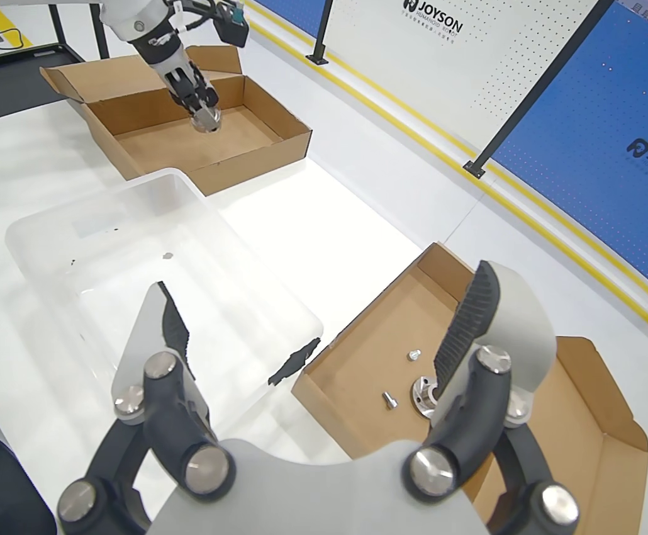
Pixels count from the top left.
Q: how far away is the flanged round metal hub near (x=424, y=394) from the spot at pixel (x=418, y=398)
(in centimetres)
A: 1.1 cm
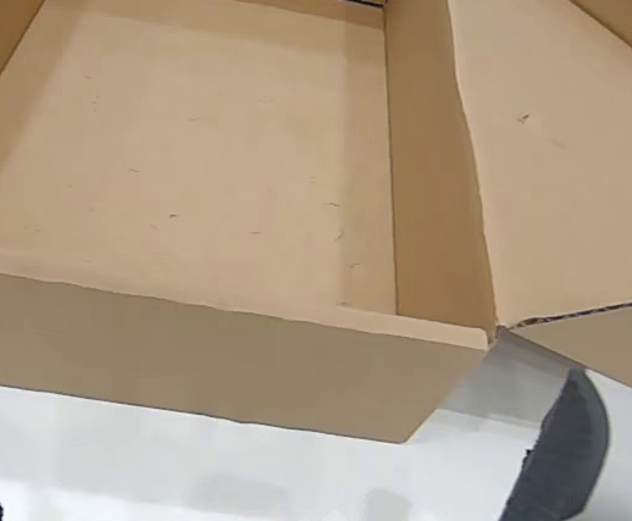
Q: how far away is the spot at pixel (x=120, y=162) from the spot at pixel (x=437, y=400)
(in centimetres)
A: 17.6 cm
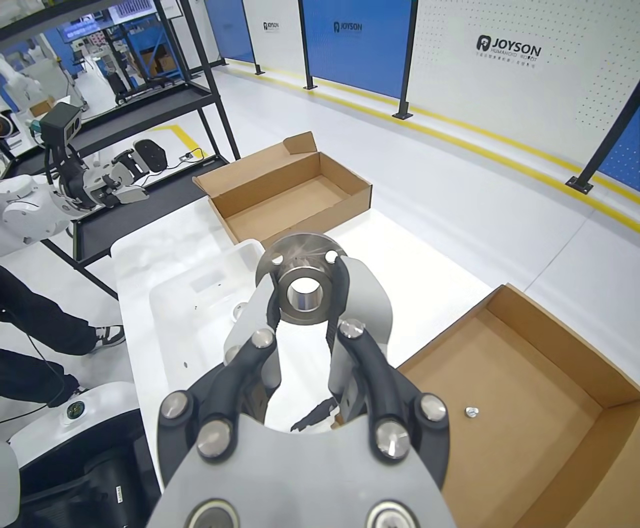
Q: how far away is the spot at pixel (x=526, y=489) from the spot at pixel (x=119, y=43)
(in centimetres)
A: 467.9 cm
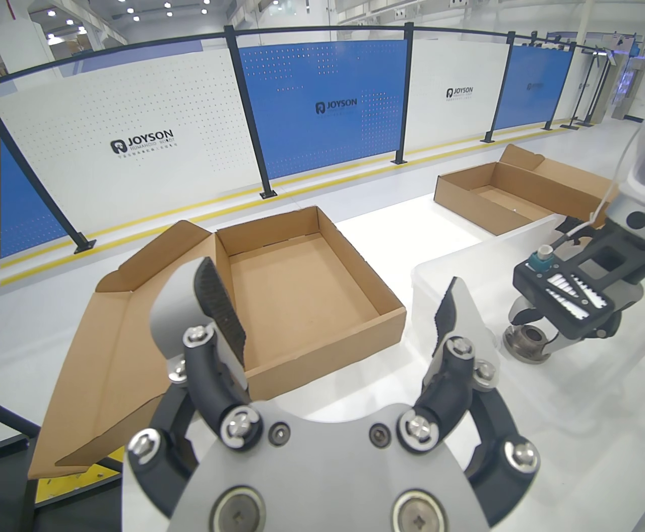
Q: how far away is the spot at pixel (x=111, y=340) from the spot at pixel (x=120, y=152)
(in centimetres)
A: 170.0 cm
